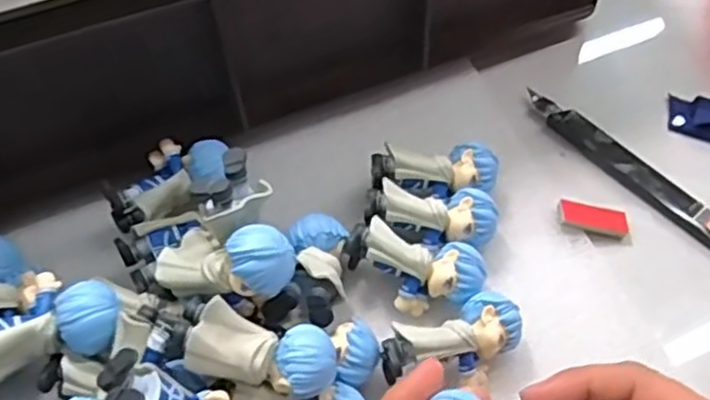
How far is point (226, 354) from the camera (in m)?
0.269
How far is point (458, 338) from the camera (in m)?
0.297
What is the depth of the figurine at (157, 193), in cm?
35.5
